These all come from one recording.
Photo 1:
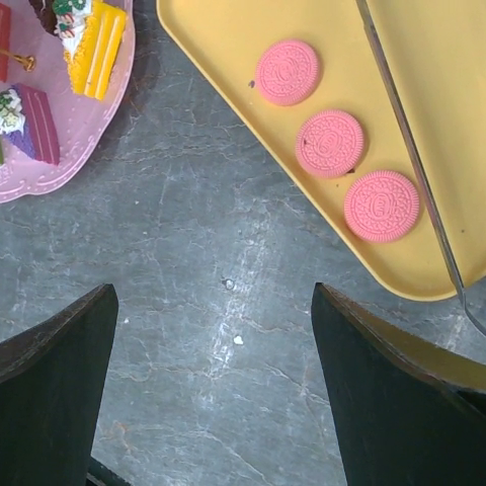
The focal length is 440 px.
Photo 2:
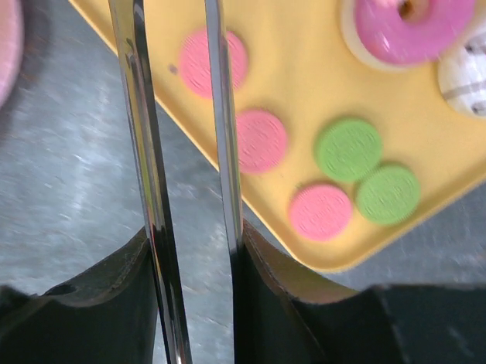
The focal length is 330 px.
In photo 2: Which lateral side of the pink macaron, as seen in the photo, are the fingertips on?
left
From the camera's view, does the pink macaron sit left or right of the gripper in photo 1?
right
